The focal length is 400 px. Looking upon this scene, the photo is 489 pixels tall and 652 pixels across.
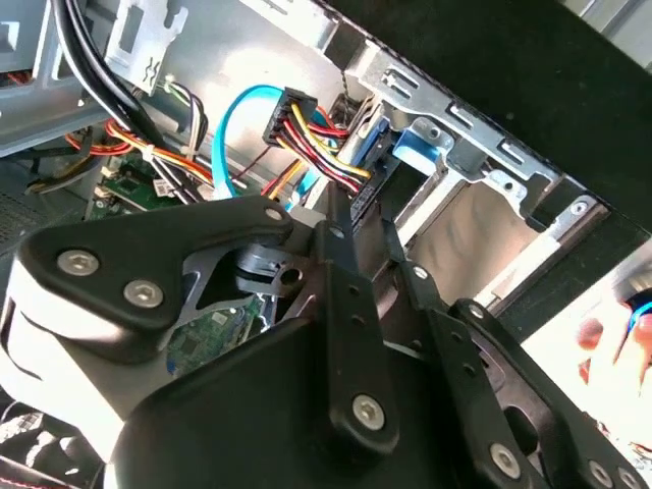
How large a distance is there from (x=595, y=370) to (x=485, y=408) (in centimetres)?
33.3

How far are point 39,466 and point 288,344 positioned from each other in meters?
0.339

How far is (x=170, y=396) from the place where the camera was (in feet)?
0.199

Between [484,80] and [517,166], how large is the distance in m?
0.034

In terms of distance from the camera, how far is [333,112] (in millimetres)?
276

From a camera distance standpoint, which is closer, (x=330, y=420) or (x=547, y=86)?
(x=330, y=420)

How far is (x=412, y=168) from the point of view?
16.1 cm

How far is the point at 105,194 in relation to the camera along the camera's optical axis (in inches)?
12.55

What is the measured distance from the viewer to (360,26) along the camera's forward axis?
0.120m

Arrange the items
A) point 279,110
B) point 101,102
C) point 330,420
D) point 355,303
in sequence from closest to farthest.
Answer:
1. point 330,420
2. point 355,303
3. point 279,110
4. point 101,102

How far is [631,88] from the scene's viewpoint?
0.119m

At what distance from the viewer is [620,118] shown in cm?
12.3

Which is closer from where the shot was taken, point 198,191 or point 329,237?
point 329,237

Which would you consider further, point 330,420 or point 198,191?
point 198,191

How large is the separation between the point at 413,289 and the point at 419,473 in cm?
5.6

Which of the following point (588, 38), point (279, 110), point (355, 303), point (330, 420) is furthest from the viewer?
point (279, 110)

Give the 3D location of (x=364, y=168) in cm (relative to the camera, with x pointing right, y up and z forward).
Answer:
(1.6, 3.0, 16.3)

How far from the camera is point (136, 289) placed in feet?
0.231

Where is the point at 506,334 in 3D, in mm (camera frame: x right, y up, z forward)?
(52, -26, 114)

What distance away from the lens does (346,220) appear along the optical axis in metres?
0.135

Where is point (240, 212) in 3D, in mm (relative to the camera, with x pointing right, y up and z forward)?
(-22, 8, 105)

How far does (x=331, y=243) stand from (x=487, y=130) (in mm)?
67

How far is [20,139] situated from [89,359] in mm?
200
